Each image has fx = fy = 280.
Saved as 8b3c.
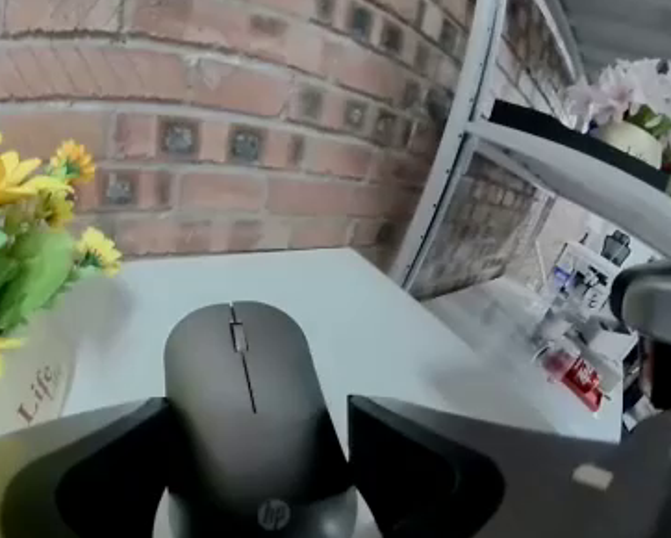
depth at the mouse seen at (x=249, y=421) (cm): 8.3
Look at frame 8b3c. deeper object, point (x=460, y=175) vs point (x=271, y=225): point (x=460, y=175)
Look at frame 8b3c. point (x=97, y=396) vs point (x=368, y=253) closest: point (x=97, y=396)
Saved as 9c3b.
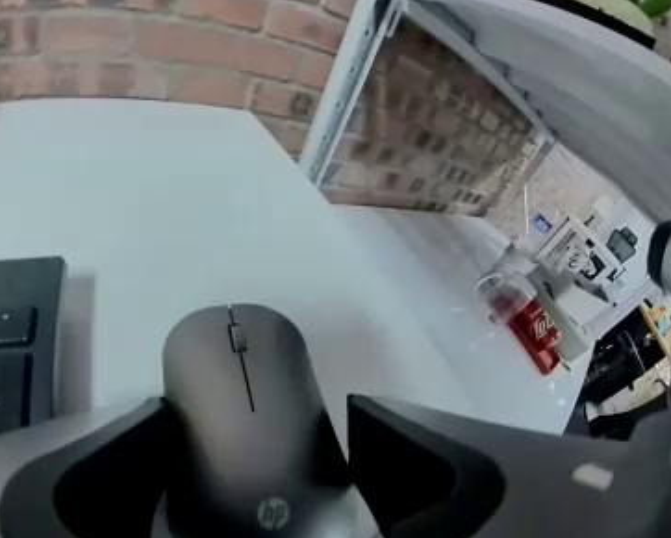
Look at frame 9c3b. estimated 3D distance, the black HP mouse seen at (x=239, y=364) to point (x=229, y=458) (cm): 3.6
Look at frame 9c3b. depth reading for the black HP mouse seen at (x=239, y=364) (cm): 10.3
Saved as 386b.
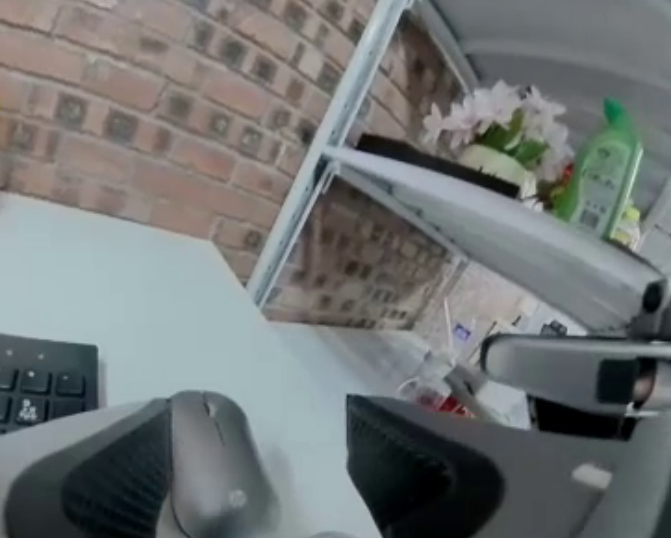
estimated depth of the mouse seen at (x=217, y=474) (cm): 11.8
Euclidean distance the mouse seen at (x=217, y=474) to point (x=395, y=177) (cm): 37.6
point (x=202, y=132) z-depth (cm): 39.5
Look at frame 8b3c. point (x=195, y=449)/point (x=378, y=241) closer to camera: point (x=195, y=449)
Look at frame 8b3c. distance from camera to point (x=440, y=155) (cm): 45.4
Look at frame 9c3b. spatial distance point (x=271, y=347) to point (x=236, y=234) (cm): 10.0
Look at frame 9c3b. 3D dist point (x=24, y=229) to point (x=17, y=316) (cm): 9.6
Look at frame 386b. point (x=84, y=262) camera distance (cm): 22.8
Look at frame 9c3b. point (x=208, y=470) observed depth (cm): 8.2
